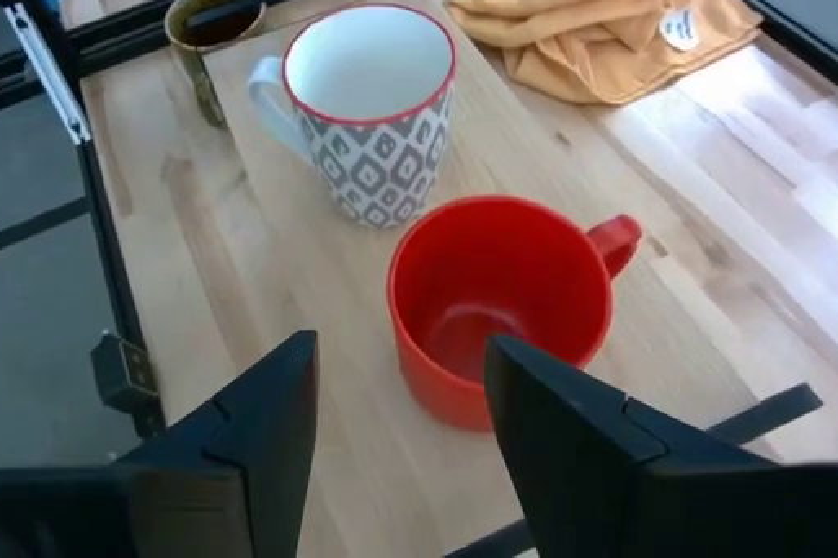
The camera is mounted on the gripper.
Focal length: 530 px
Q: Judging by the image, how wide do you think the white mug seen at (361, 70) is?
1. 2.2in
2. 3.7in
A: 2
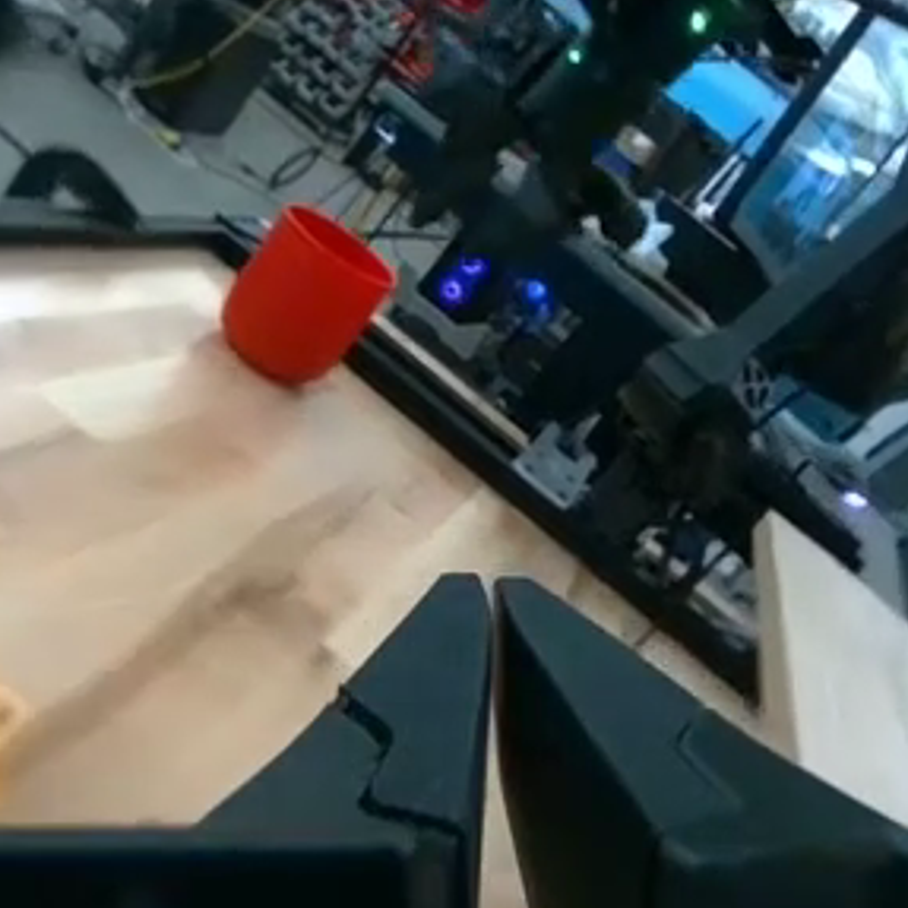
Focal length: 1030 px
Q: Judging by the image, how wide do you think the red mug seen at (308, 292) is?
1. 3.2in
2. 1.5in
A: 1
